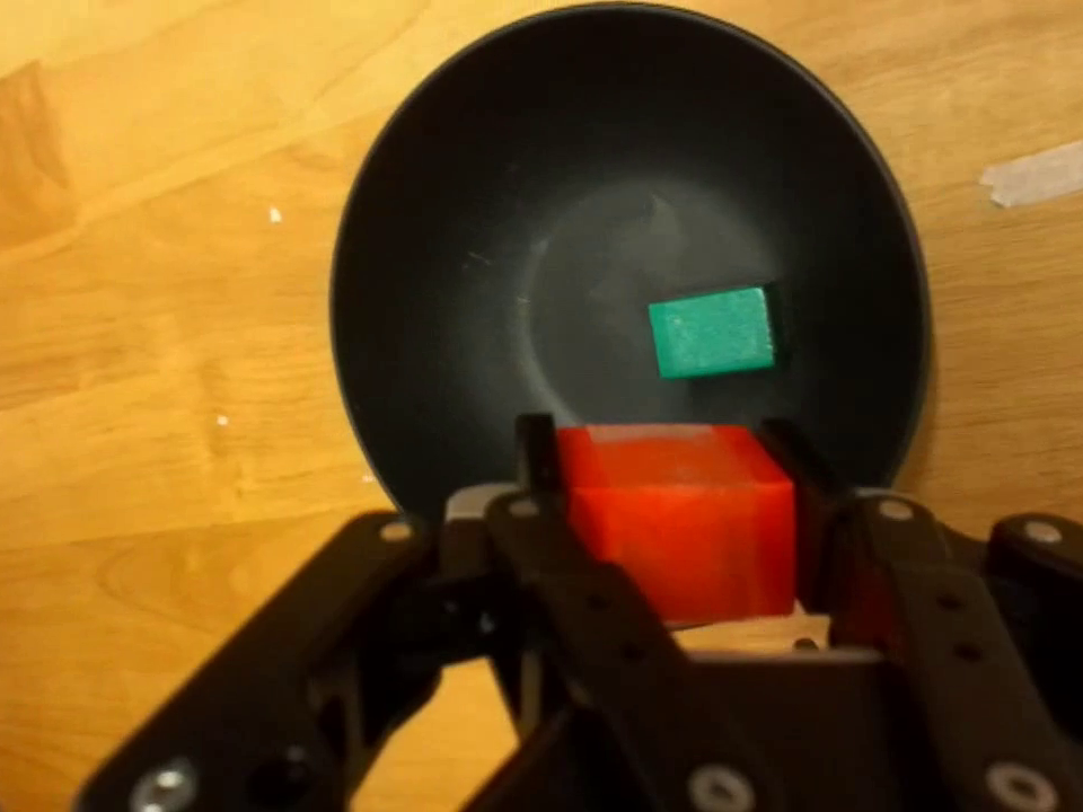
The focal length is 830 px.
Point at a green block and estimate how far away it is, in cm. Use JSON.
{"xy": [716, 334], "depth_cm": 25.5}
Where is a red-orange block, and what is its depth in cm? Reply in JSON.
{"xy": [693, 540], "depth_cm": 13.4}
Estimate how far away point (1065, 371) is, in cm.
23.2
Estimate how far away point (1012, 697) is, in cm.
8.0
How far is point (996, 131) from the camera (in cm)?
22.8
